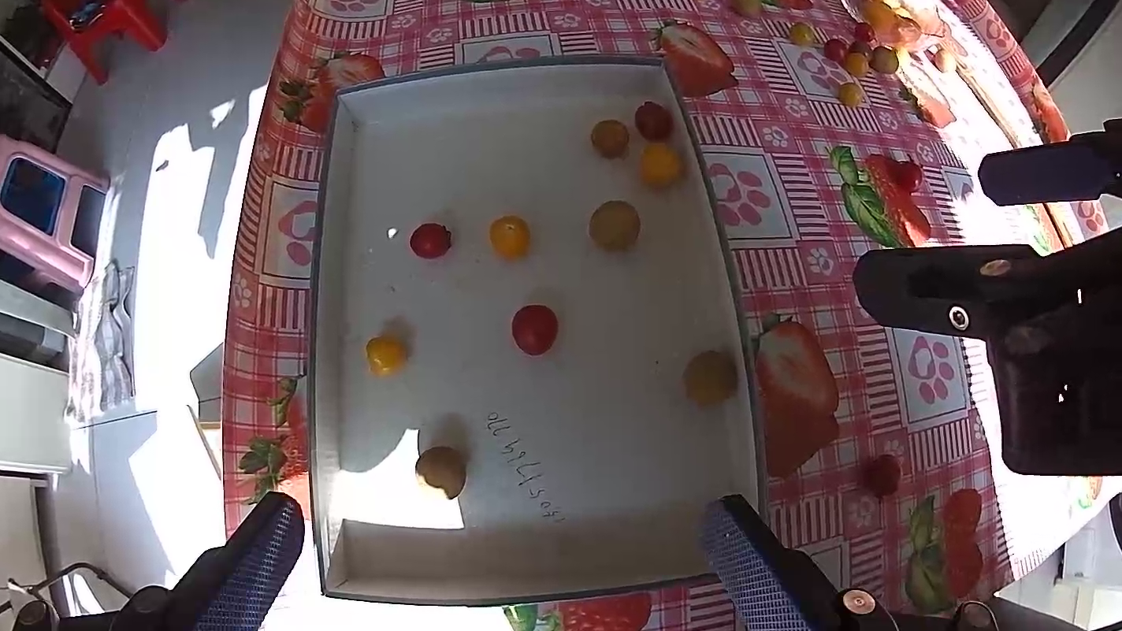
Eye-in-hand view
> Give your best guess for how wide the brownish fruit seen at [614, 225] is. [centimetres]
Roughly 2.6cm.
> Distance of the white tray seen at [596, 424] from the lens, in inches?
Its depth is about 9.1in.
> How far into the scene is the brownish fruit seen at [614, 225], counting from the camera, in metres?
0.233m or so.
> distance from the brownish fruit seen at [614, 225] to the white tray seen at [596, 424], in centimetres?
It comes to 9.9cm.
